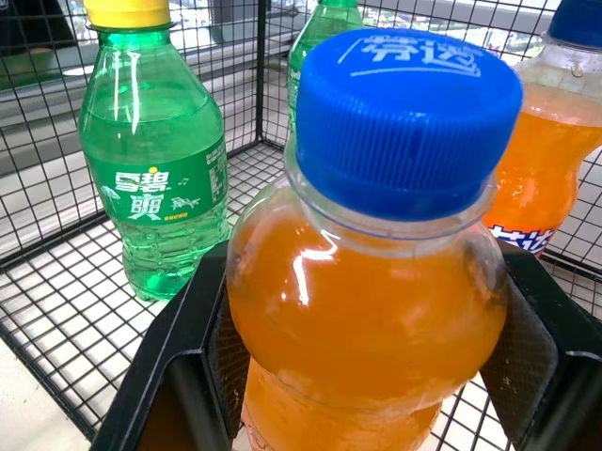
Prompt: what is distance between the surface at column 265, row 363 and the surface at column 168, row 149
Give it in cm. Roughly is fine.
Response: approx. 11 cm

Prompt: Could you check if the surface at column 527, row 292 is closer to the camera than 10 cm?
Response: yes

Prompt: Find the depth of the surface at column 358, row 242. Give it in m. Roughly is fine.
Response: approx. 0.06 m

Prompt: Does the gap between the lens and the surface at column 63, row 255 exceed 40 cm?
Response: no

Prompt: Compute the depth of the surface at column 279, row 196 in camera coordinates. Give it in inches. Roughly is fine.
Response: approx. 3 in

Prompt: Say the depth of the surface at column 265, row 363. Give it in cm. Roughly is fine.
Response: approx. 7 cm

